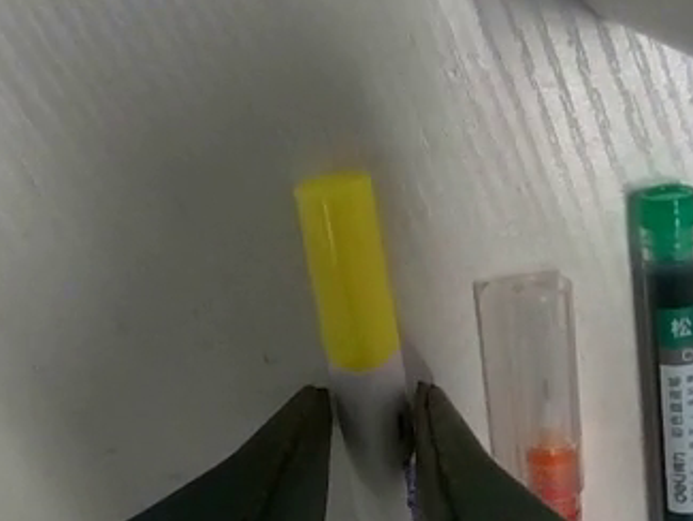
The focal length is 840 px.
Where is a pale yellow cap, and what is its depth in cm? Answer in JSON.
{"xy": [335, 203], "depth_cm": 12.9}
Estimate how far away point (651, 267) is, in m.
0.136
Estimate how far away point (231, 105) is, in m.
0.130
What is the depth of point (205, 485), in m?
0.098
